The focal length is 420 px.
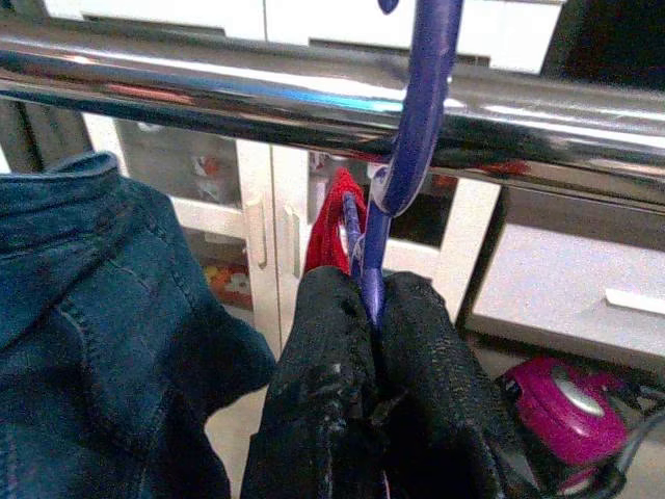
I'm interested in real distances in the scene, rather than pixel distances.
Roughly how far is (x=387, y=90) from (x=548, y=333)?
0.793 m

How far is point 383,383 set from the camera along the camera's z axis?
0.222 ft

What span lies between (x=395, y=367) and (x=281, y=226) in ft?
2.290

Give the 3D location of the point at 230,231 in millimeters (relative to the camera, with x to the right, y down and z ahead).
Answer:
(-201, -25, 812)

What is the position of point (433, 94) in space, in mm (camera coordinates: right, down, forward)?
(14, -22, 61)

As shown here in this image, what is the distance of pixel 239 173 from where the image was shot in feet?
2.303

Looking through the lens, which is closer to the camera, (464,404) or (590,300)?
(464,404)

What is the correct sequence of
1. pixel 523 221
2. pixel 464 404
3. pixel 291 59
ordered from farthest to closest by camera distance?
pixel 523 221 > pixel 291 59 > pixel 464 404

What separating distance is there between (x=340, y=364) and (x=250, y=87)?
7.1 centimetres

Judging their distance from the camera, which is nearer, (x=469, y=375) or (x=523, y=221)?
(x=469, y=375)

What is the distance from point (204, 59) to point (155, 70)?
12 millimetres

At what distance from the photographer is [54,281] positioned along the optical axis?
0.641 ft

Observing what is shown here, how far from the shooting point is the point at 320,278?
0.290 feet

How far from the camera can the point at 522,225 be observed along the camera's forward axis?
655 mm

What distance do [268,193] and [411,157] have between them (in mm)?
665

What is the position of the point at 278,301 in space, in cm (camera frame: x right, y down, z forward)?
(-11.6, 12.1, 88.5)

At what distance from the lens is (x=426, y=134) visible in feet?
0.212

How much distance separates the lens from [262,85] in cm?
9.9

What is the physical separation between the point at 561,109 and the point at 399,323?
62 mm

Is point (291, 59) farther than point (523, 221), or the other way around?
point (523, 221)

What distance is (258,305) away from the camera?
0.900 metres

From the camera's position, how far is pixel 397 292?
8.2cm

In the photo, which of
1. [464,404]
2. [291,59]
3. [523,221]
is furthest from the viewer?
[523,221]
